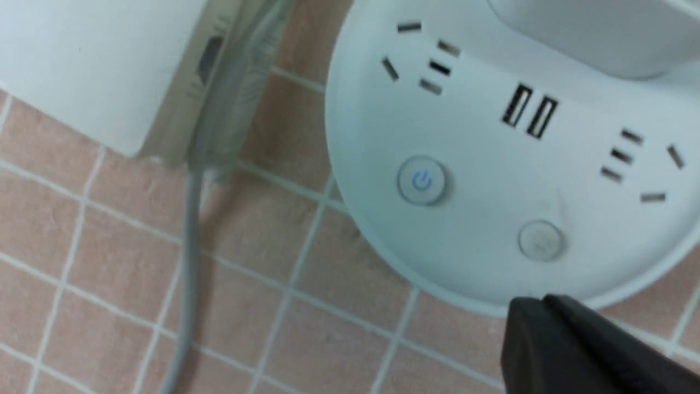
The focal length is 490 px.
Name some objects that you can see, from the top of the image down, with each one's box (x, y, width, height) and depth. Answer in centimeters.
- gray cable: [159, 0, 131, 394], 18.5 cm
- white plastic box: [0, 0, 262, 165], 16.4 cm

